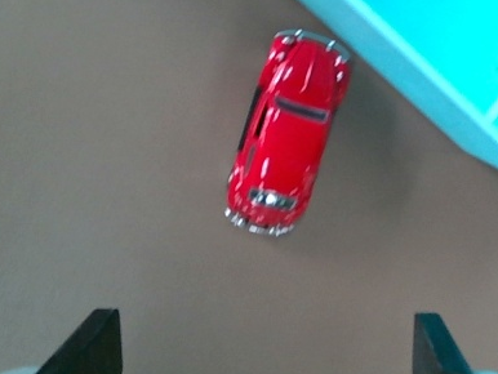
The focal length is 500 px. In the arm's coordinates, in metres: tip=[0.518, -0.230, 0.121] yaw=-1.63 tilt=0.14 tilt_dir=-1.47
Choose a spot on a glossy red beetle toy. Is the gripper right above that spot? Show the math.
Glossy red beetle toy: at (267, 194)
Where the gripper would land: (253, 228)
Offset right in the image: about 0.007 m
Offset up in the image: about 0.023 m
Image right, in the arm's axes = (cos(yaw), sin(yaw)) = (cos(-1.63), sin(-1.63)) = (-0.059, -0.998)
Image up, in the arm's axes = (-sin(yaw), cos(yaw)) = (0.998, -0.059)
Move = offset right * image right + offset up * image up = 0.007 * (-0.059, -0.998) + 0.023 * (0.998, -0.059) = (0.023, -0.008) m
Goal = tip + move = (0.518, -0.230) + (0.023, -0.008) = (0.541, -0.238) m
Length of the move = sqrt(0.023^2 + (-0.008)^2) = 0.024 m
Lined up (within 0.02 m)? 0.024 >= 0.02, so no
